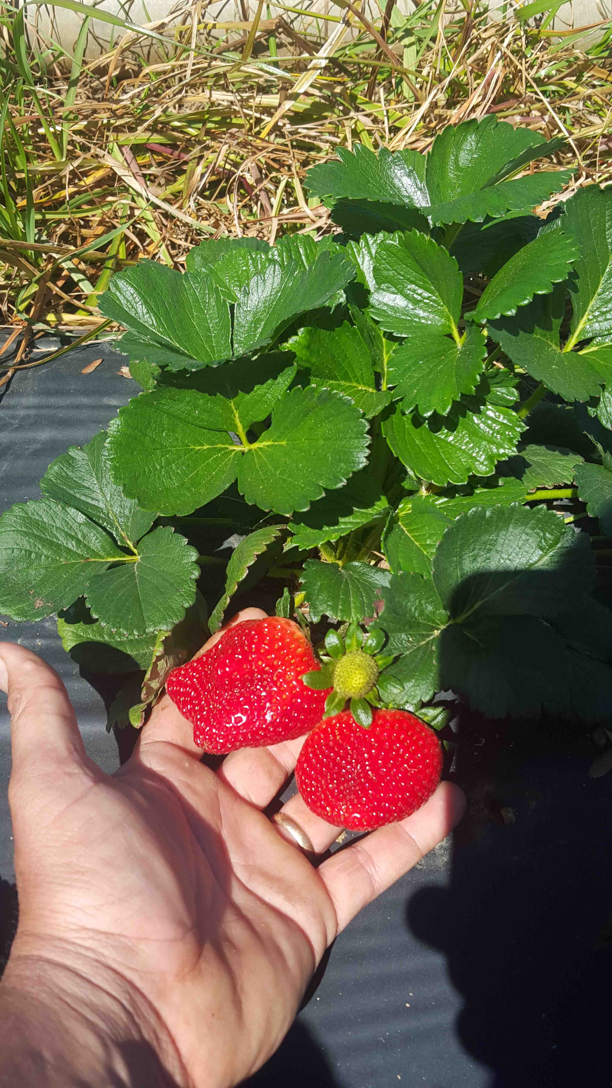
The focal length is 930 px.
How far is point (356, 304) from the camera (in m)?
0.381
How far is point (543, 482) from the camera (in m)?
0.401
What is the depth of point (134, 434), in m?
0.360
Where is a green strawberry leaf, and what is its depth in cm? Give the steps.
Pixel: (216, 460)
Edge pixels: (111, 456), (366, 447)
Apparent size = √((366 − 111)² + (456 − 447)²) = 255 px
True size ≈ 9.9 cm
Depth = focal length × true size / apparent size = 930 × 9.9 / 255 = 36.1 cm
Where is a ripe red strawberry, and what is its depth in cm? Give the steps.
Pixel: (248, 688)
Edge pixels: (185, 716), (314, 657)
Apparent size = √((314 − 185)² + (716 − 657)²) = 142 px
True size ≈ 5.7 cm
Depth = focal length × true size / apparent size = 930 × 5.7 / 142 = 37.3 cm
